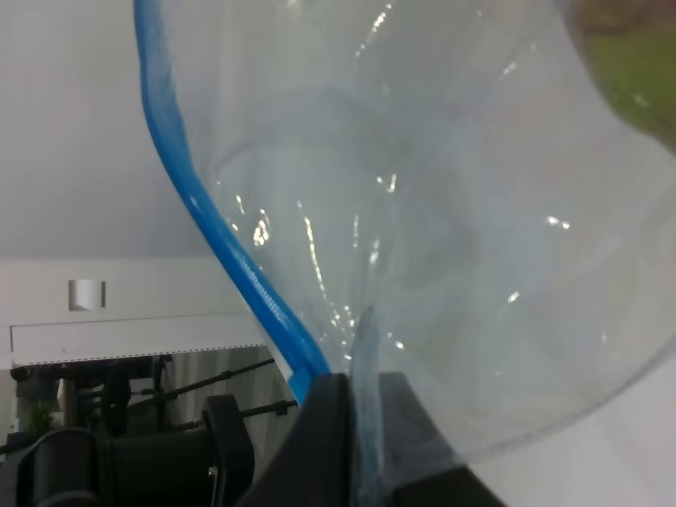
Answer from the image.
depth to the spot at pixel column 100, row 323 (metres) = 1.30
the spot at pixel column 165, row 320 camera distance (metres) = 1.32
the spot at pixel column 73, row 345 depth from viewpoint (metres) = 1.30
Euclidean distance the spot at pixel column 236, row 435 to the spot at pixel column 100, row 323 (metres) = 0.86
the spot at pixel column 85, row 331 depth value (metres) = 1.30
